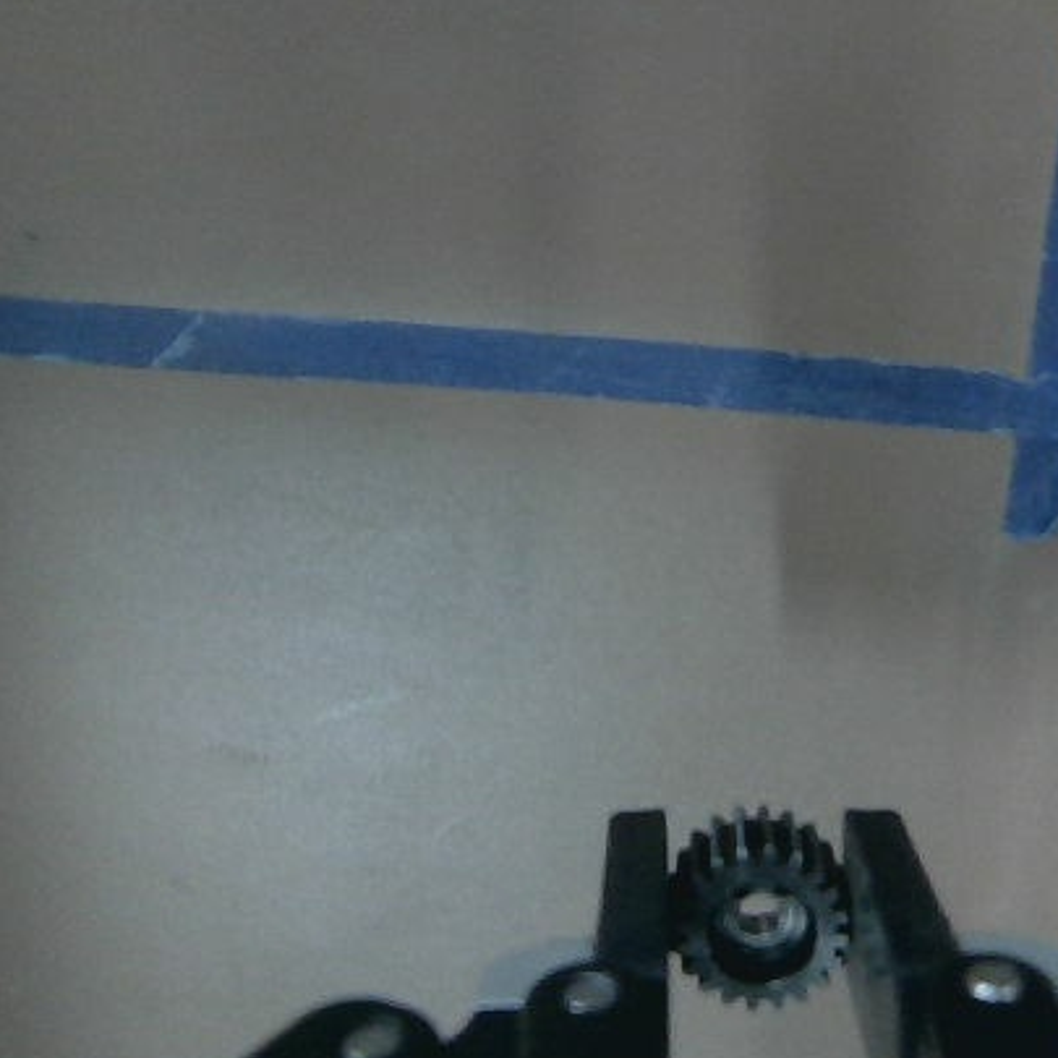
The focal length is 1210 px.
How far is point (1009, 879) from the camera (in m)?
0.210
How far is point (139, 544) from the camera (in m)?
0.207
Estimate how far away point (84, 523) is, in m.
0.206
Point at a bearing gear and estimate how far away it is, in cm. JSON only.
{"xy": [756, 881], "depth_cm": 15.6}
